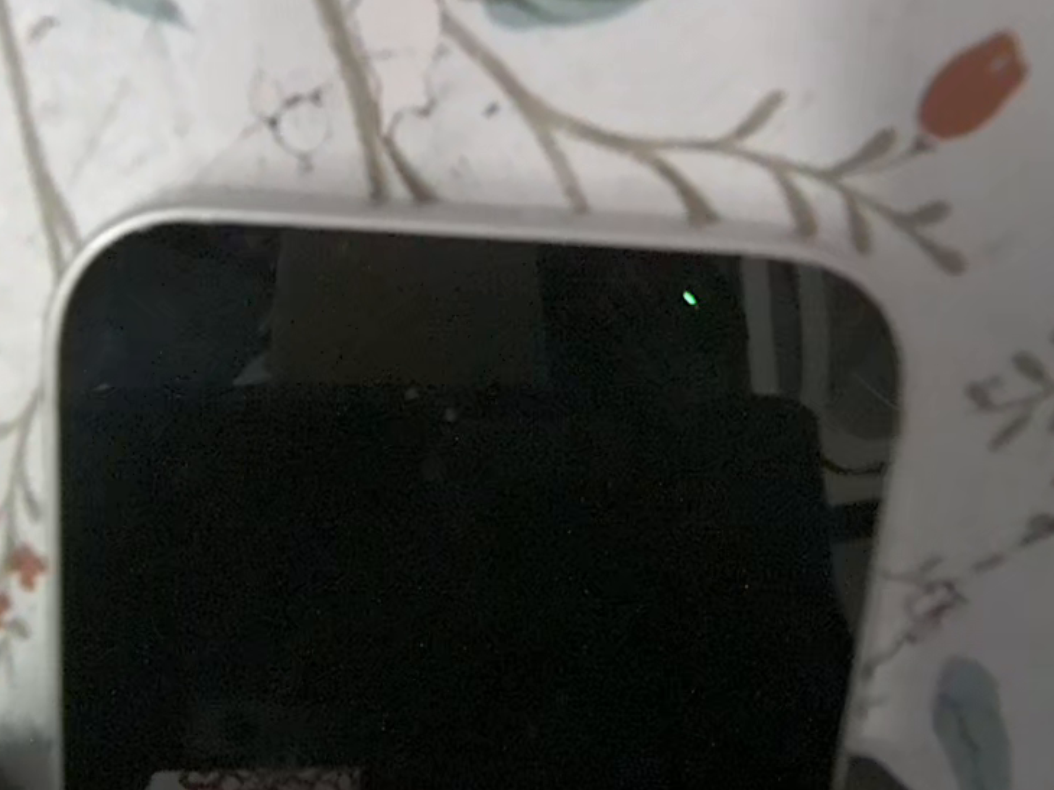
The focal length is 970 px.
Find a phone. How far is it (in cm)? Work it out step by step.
Position in the image: (472, 478)
Endpoints: (61, 680), (851, 680)
Span in pixels = 851 − 61 = 790 px
Actual span ≈ 7.6 cm
Depth = focal length × actual span ÷ span in pixels = 970 × 7.6 ÷ 790 = 9.3 cm
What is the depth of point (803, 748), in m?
0.095
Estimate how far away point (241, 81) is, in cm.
8.3
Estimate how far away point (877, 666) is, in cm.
9.5
